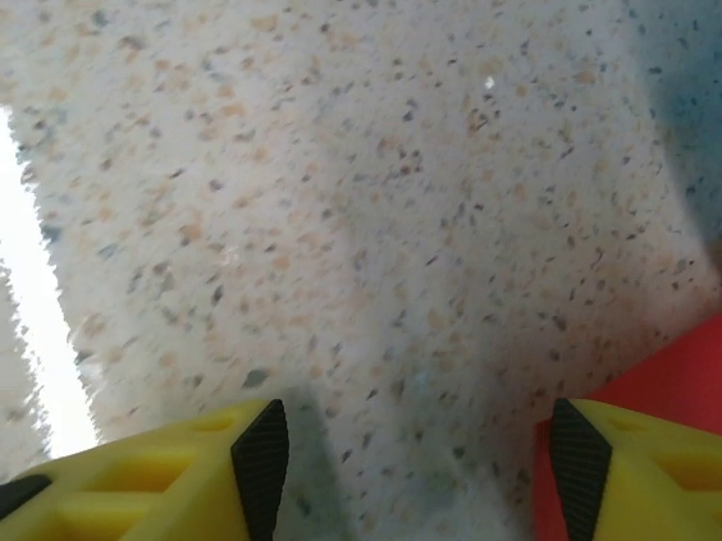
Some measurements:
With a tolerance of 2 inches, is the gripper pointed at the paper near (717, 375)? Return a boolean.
False
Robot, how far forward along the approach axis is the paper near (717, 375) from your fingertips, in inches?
1.4 inches.
